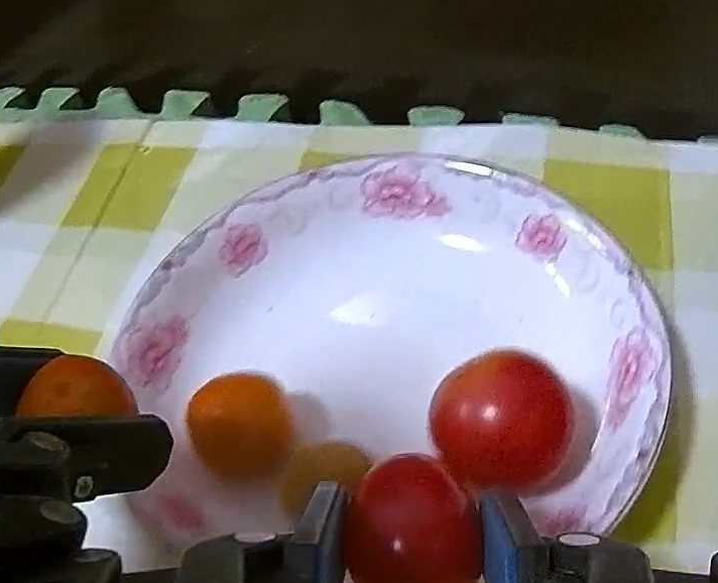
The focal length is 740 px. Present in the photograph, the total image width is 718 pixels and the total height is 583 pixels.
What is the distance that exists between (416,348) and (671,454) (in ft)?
0.317

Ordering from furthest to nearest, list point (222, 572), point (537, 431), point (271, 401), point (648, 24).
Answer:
point (648, 24)
point (271, 401)
point (537, 431)
point (222, 572)

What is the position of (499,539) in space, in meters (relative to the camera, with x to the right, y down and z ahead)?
(0.022, 0.039, 0.113)

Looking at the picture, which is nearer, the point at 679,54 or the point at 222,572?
the point at 222,572

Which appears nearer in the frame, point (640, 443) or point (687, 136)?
point (640, 443)

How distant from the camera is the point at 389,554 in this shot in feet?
0.425

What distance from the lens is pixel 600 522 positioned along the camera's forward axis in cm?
18.8

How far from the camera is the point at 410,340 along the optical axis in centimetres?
27.1

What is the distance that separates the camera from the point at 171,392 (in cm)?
25.8

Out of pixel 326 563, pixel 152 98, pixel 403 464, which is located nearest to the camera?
pixel 326 563

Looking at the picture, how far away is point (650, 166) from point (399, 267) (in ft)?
0.410

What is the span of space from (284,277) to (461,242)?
0.228 ft

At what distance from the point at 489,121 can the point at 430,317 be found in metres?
0.133

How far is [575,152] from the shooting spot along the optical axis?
324 millimetres

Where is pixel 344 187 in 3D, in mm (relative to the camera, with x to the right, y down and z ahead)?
(-6, -41, 296)

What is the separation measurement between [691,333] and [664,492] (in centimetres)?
6.7

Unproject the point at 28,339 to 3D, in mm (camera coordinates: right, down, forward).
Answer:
(-143, 19, 304)

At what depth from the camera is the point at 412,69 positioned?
35.3cm

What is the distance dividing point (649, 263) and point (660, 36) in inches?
4.10

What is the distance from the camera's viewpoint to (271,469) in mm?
237

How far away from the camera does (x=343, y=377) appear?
265 mm

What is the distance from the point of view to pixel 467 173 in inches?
11.25

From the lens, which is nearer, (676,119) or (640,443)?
(640,443)
